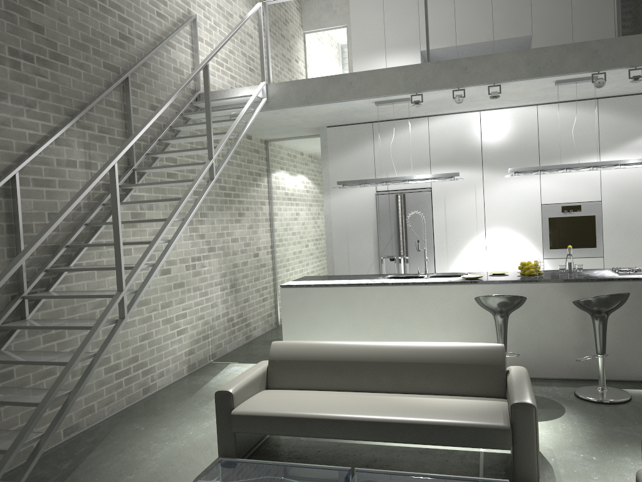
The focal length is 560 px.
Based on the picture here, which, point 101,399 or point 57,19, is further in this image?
point 101,399

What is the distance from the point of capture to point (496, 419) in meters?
3.33

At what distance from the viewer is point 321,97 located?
20.8 feet

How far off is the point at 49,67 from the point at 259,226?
435cm

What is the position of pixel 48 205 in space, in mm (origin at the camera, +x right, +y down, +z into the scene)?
(-2170, -282, 4430)

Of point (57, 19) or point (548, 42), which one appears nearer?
point (57, 19)

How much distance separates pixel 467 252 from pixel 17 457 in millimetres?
5539

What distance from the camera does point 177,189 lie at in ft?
20.6

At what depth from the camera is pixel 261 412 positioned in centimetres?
370

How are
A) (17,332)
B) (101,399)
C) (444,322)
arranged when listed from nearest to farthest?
(17,332)
(101,399)
(444,322)

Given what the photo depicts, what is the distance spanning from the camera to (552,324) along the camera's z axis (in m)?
5.37

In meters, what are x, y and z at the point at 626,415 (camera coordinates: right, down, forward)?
(2.41, 1.37, 4.39)

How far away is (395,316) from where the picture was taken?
19.1ft

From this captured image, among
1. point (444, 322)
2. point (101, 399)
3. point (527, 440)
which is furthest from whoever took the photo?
point (444, 322)

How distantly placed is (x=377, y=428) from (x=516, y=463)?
832 mm

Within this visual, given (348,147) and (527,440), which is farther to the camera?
(348,147)

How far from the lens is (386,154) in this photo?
7.66 m

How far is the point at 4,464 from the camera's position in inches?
113

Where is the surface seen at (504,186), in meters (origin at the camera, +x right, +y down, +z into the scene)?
(2.39, -0.71, 7.24)

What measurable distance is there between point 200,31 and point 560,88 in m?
4.35

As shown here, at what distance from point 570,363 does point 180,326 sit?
4.07 m

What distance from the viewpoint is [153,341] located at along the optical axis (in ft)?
18.8

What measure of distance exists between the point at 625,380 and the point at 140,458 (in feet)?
14.3
